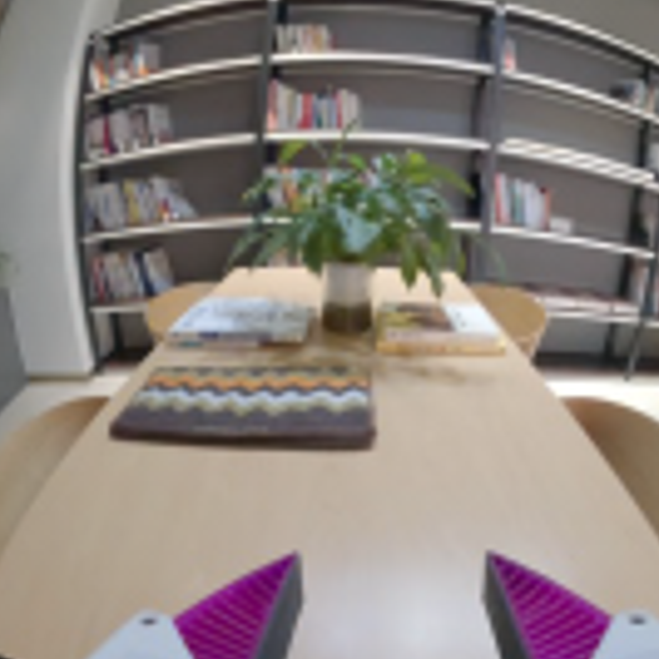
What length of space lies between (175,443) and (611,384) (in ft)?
8.164

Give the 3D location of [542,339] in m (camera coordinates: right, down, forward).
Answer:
(1.315, 0.033, 2.473)

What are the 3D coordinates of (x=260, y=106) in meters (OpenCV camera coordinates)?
(-0.350, -1.048, 1.817)

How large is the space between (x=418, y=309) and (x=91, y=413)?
639 millimetres

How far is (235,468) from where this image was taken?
1.492 ft

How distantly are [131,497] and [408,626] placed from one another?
1.020 ft

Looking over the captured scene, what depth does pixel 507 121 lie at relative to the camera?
1.991m

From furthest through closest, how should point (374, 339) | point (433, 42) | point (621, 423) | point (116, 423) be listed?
point (433, 42), point (374, 339), point (621, 423), point (116, 423)

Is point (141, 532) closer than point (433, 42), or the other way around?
point (141, 532)

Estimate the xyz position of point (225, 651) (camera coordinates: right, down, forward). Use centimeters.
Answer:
(-2.9, 7.6, 8.2)

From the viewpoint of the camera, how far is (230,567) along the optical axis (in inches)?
12.81

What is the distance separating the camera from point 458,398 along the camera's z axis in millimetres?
588

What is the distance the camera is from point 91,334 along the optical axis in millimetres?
2300

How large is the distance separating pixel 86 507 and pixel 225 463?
17.3cm

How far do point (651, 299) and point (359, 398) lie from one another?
7.666 feet

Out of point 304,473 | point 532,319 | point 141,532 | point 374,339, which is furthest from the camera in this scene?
point 532,319

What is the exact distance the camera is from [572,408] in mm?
638

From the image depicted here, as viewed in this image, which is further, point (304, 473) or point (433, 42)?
point (433, 42)

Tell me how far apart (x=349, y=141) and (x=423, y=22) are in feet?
2.679

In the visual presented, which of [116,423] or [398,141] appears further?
[398,141]

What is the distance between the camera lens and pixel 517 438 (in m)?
0.489

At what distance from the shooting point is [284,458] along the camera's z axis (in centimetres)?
47.1

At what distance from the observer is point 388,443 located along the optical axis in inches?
19.44
